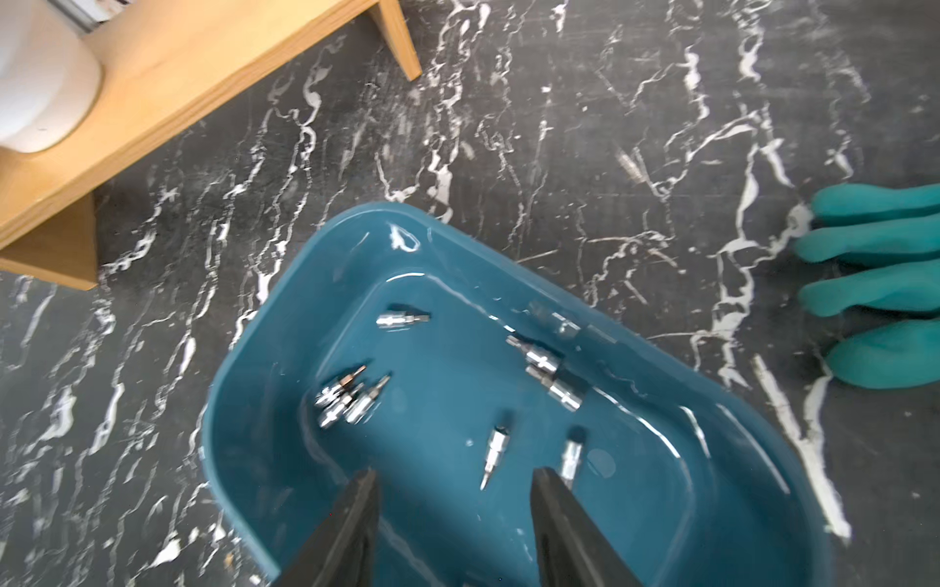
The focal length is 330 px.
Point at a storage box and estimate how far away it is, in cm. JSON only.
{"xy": [244, 457], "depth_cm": 17.6}
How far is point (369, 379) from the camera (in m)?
0.220
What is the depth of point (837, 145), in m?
0.196
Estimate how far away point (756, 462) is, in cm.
12.0
